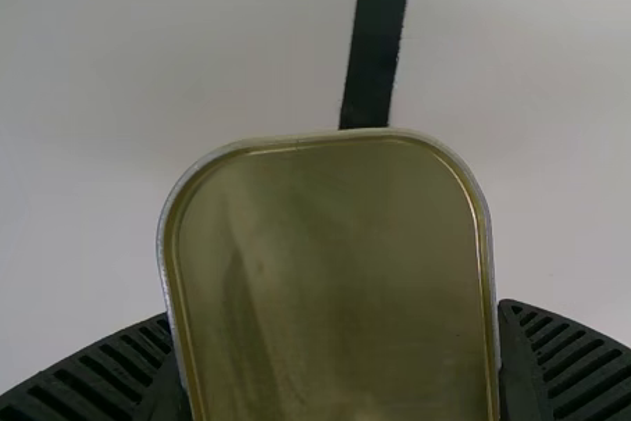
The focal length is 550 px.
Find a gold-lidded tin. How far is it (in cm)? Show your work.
Location: (328, 261)
Endpoints: (185, 385), (497, 366)
Apparent size = √((497 − 185)² + (385 − 366)²) = 313 px
True size ≈ 5.3 cm
Depth = focal length × true size ÷ apparent size = 550 × 5.3 ÷ 313 = 9.3 cm
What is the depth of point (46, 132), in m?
0.20
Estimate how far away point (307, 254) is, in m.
0.09
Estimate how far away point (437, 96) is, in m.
0.22
